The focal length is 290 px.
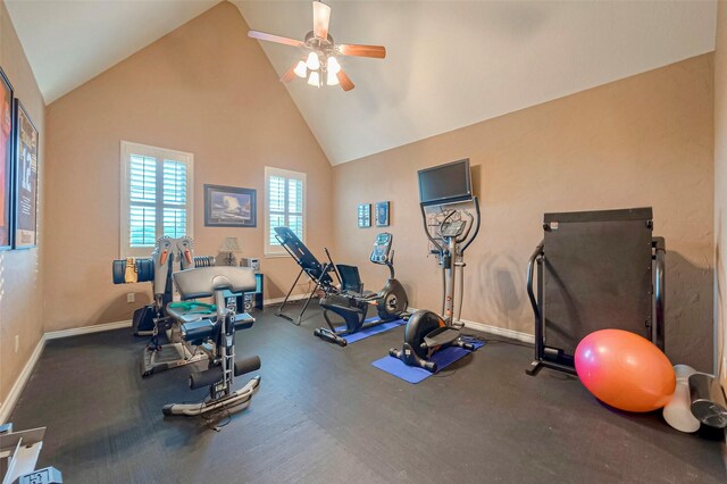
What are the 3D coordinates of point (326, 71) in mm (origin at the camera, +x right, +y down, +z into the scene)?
(-471, -2183, 3693)

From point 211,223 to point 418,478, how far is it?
4900mm

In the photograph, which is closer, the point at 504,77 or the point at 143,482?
the point at 143,482

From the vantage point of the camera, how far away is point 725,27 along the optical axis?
2176 millimetres

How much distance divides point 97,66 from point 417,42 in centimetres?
427

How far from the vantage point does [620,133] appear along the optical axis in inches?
125

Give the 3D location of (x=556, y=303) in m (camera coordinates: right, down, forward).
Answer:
(1.99, 0.64, 2.98)

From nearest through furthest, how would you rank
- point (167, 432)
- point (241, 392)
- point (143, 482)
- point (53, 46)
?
1. point (143, 482)
2. point (167, 432)
3. point (241, 392)
4. point (53, 46)

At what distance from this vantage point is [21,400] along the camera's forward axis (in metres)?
2.33

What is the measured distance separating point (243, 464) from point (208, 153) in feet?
15.9

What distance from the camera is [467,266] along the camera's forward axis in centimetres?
448

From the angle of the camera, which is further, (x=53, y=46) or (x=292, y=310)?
(x=292, y=310)

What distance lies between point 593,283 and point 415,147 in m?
3.42

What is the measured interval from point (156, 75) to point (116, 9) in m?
1.72

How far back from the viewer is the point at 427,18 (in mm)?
3658

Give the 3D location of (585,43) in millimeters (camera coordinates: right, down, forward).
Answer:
(2364, -2110, 3078)

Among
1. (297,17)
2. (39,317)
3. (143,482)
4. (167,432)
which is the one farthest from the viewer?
(297,17)

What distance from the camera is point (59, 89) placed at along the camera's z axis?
362 centimetres

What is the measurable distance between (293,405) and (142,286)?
143 inches

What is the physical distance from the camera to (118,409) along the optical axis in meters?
2.25

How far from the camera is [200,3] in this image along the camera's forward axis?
450cm

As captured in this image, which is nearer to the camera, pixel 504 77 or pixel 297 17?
pixel 504 77

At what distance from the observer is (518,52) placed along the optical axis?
3436 millimetres
